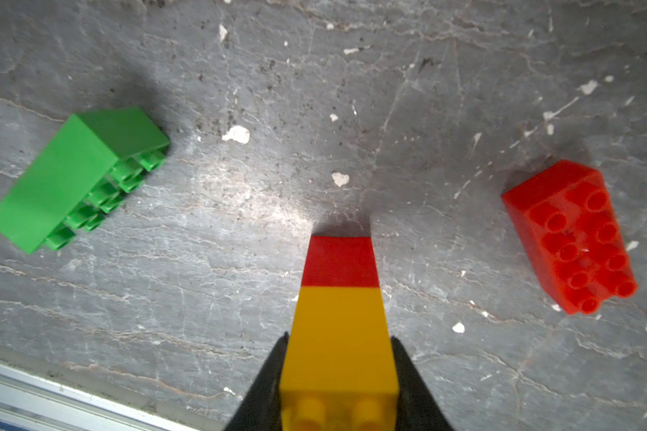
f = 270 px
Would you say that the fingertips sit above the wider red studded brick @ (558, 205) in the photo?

no

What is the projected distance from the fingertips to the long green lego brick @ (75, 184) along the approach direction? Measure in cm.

2.1 cm

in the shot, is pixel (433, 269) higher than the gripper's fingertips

yes

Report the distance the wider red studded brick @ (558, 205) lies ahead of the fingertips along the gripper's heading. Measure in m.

0.034 m

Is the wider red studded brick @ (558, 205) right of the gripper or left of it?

right

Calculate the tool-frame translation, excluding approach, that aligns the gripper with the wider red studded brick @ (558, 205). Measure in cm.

right 8.8 cm, then up 3.7 cm

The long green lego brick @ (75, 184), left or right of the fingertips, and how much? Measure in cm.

left 9.3 cm

